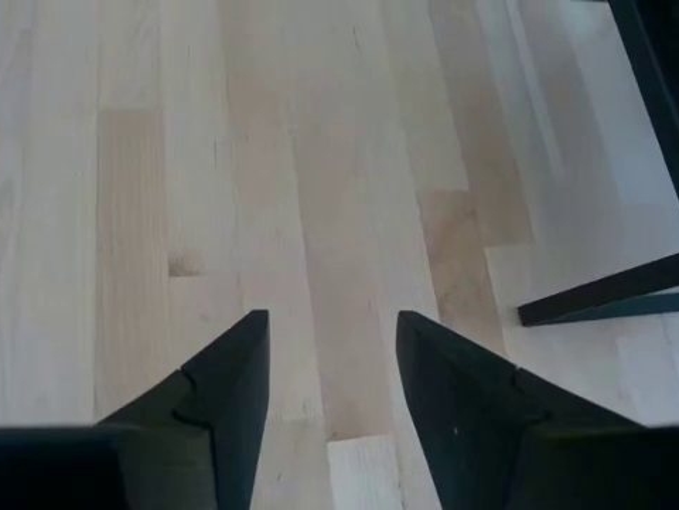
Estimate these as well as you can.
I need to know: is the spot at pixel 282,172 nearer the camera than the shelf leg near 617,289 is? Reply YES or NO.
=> NO
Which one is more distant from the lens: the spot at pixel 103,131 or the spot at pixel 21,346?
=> spot at pixel 103,131
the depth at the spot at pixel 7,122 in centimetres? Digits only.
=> 29.7
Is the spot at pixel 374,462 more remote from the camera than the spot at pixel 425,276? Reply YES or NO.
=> NO
